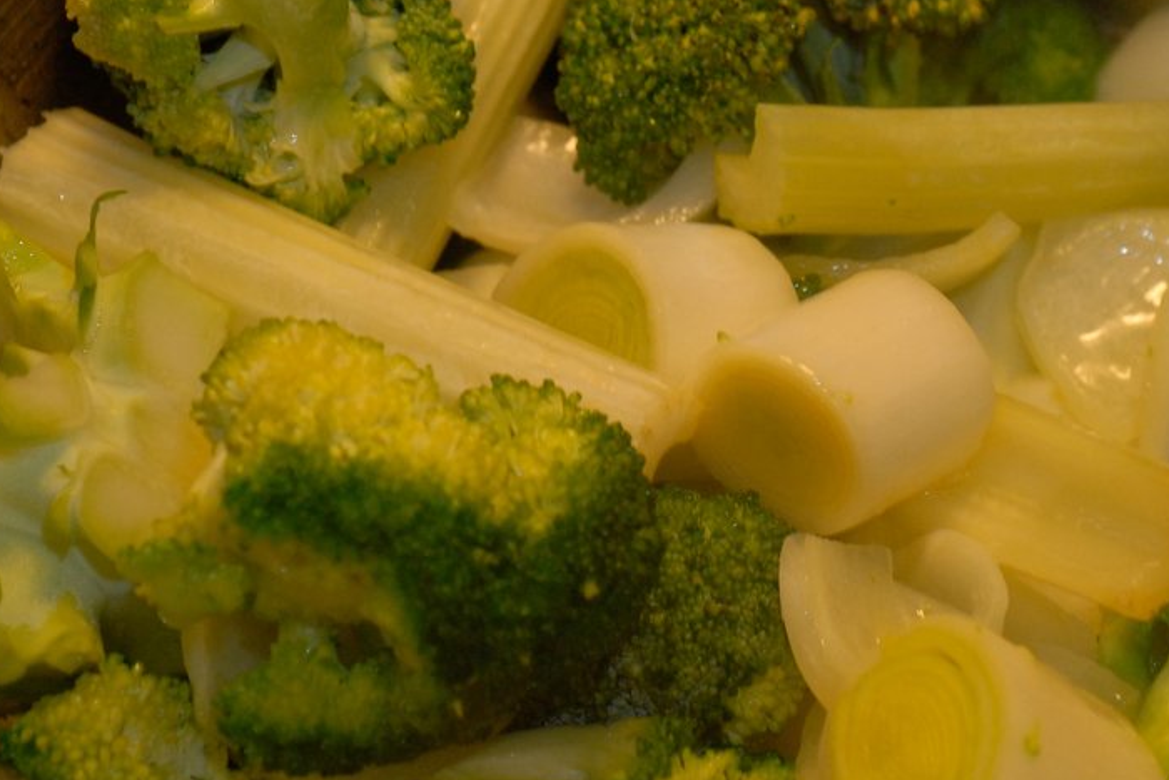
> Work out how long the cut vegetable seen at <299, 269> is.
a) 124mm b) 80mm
b
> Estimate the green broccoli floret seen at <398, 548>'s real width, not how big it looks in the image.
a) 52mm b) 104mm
a
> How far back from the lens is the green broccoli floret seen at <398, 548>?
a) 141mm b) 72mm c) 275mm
c
